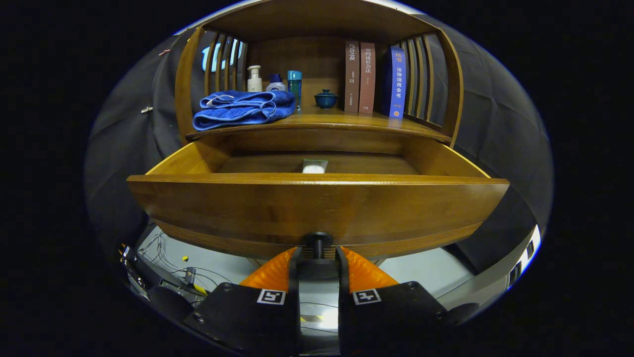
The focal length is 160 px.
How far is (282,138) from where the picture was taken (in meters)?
0.383

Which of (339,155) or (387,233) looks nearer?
(387,233)

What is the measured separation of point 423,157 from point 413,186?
0.263 metres

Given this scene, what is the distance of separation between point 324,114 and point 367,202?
0.274 metres

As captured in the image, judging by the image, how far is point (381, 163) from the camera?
34.9 centimetres

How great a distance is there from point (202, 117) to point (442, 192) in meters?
0.368

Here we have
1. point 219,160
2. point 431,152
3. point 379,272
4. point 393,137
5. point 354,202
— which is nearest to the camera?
point 379,272

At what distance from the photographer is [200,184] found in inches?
4.00

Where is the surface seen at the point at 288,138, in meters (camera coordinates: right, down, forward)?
(-0.080, -0.134, 0.382)

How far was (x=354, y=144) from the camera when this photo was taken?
390 mm

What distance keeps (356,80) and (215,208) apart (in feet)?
1.416

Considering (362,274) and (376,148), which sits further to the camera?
(376,148)

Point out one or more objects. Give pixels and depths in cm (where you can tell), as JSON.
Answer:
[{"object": "grey floor", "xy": [168, 258]}, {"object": "countertop", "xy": [342, 121], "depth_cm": 24.4}, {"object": "folded blue towel", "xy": [242, 108], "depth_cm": 21.8}, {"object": "dark lidded cup", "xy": [326, 98], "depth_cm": 39.2}]

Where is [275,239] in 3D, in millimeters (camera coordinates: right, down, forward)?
(-40, 54, 131)

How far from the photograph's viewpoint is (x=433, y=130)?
269mm

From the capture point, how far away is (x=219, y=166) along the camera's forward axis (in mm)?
337

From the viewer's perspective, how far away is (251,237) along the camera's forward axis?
0.131 meters

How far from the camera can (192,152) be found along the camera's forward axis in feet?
0.756
